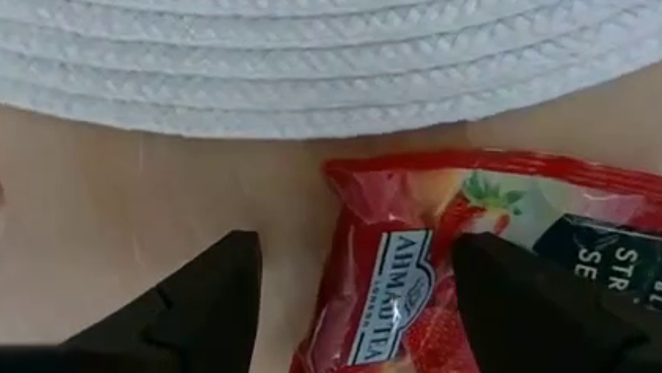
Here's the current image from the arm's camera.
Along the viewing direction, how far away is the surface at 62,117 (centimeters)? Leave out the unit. 9.1
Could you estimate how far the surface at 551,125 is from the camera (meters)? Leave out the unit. 0.092
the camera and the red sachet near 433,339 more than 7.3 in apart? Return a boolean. false
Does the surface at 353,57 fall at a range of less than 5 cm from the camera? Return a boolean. false
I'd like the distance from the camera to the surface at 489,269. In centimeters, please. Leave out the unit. 8.9
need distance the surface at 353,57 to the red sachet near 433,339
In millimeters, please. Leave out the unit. 56
